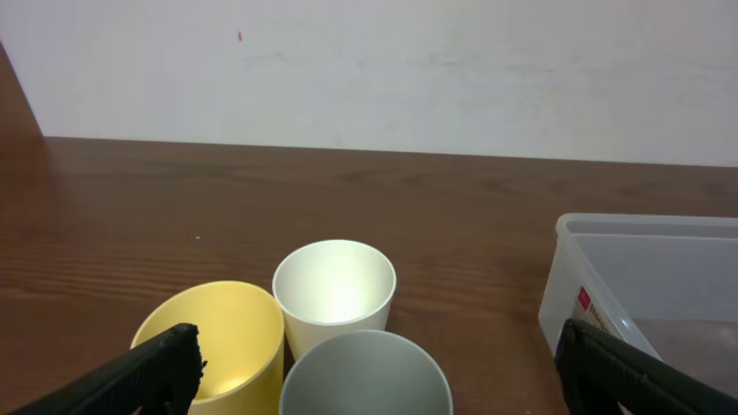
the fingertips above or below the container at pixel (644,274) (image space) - Below
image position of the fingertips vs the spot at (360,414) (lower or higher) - Higher
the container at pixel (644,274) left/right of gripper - Right
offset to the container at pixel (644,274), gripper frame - Right: 22.3 cm, down: 11.0 cm, forward: 17.8 cm
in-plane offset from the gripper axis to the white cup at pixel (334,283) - Left: 2.6 cm, down: 9.7 cm
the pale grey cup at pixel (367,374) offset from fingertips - Left: 0.2 cm, down: 10.1 cm, forward: 7.5 cm
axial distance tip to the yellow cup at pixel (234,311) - 10.8 cm
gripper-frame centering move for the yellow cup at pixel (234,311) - Left: 8.4 cm, down: 8.6 cm
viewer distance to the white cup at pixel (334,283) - 27.4 cm
